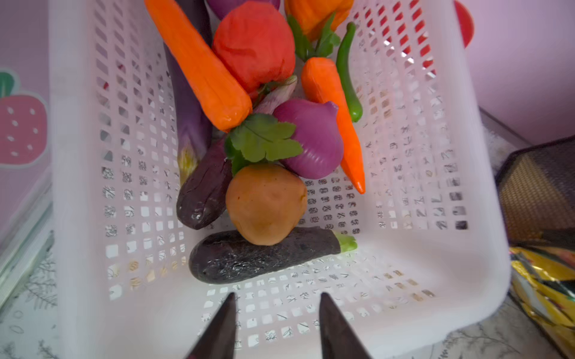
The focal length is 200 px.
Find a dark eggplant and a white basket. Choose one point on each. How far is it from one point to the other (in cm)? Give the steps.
Dark eggplant: at (226, 259), depth ~ 16.2 cm
White basket: at (422, 282), depth ~ 15.3 cm
Offset in the image plane ~ 15.2 cm
Depth offset = 16.2 - 15.3 = 0.9 cm
Straight-line distance = sqrt(offset in the image plane**2 + depth offset**2) = sqrt(15.2**2 + 0.9**2) = 15.2 cm
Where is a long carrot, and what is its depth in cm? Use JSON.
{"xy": [220, 94], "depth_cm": 15.3}
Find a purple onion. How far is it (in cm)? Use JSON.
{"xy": [312, 117], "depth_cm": 16.1}
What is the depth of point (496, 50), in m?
0.248
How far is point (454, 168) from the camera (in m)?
0.153
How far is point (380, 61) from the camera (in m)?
0.203
